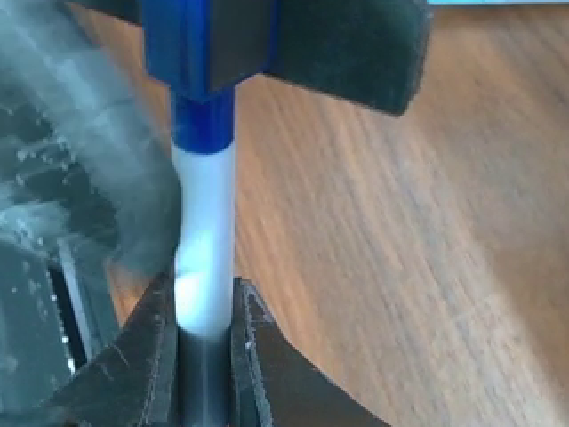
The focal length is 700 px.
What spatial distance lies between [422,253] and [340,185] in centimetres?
4.0

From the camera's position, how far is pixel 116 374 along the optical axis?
0.091 metres

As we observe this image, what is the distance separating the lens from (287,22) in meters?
0.085

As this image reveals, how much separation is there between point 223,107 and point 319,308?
183 mm

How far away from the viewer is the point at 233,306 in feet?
0.404

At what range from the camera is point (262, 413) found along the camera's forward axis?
81 mm

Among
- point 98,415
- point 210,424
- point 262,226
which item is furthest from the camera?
point 262,226

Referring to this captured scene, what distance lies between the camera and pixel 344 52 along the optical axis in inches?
3.26

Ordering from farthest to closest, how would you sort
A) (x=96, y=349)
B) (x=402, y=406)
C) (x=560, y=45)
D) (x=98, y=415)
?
(x=96, y=349)
(x=402, y=406)
(x=560, y=45)
(x=98, y=415)

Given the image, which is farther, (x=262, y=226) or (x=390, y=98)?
(x=262, y=226)

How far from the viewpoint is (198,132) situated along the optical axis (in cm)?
9.2

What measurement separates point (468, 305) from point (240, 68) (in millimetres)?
171

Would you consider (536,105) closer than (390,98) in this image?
No

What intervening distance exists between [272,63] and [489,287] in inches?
6.48

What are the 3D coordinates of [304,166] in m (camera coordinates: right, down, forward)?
(0.007, -0.018, 0.274)

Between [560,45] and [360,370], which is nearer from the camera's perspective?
[560,45]

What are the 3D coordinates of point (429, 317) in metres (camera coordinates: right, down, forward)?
(0.049, 0.035, 0.243)

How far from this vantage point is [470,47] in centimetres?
24.1

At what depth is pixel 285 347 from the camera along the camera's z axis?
104mm

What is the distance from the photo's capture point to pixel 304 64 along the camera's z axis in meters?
0.087

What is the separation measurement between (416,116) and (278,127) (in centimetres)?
5.8

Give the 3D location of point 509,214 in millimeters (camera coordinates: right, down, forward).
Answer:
(71, 0, 231)

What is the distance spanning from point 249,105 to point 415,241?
0.091 meters
